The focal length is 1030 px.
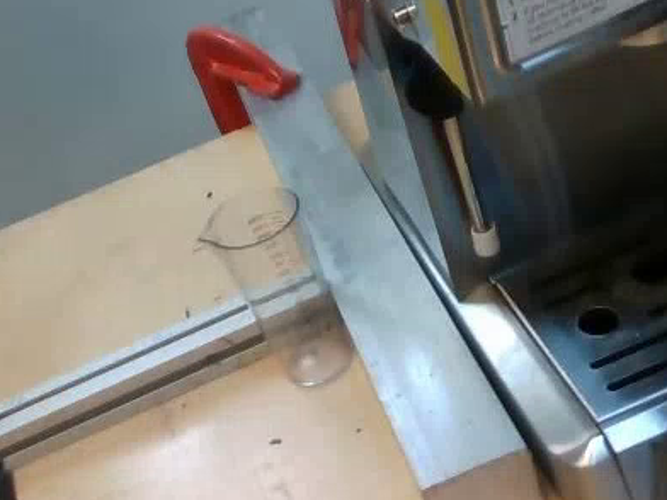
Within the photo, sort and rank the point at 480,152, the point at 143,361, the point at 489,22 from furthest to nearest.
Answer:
1. the point at 143,361
2. the point at 480,152
3. the point at 489,22

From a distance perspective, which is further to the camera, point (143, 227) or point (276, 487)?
point (143, 227)

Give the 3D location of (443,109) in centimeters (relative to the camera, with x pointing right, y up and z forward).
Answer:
(4.9, 6.2, 46.1)

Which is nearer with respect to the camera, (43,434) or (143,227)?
(43,434)

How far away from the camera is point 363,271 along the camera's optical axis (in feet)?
1.906

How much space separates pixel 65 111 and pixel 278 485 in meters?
0.929

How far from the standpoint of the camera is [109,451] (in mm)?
606

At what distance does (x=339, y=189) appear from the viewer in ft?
2.129

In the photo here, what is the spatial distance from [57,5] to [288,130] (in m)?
0.687

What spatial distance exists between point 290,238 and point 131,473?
173mm

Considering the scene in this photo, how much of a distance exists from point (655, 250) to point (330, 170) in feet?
0.749

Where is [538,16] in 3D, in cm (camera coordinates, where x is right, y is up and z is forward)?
(6.5, 7.4, 33.5)

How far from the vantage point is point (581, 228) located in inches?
21.11

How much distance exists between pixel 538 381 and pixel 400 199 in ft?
0.538

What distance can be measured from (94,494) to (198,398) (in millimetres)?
82

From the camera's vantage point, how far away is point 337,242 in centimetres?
60.9

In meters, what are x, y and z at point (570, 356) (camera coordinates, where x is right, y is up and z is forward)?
(0.109, -0.049, 0.478)

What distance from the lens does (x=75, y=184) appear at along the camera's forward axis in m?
1.416

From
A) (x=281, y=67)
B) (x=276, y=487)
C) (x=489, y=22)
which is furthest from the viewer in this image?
(x=281, y=67)

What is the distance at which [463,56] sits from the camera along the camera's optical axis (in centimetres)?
34.1

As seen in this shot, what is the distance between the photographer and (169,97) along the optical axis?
1.395m

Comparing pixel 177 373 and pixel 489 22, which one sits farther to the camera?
pixel 177 373

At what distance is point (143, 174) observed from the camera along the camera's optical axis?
839 millimetres
